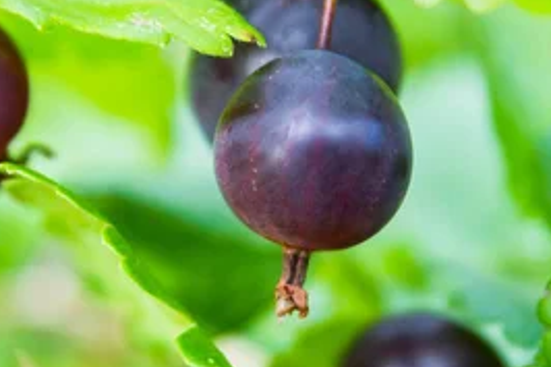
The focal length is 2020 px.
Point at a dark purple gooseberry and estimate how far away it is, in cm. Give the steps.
Position in the image: (313, 158)
Edge pixels: (295, 309), (326, 50)
Span in pixels = sqrt((326 - 295)^2 + (309 - 50)^2) = 261 px
Physical span ≈ 1.9 cm
Distance = focal length * physical span / span in pixels = 2020 * 1.9 / 261 = 14.7 cm
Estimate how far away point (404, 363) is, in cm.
18.9
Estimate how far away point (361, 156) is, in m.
0.14
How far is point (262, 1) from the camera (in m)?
0.16
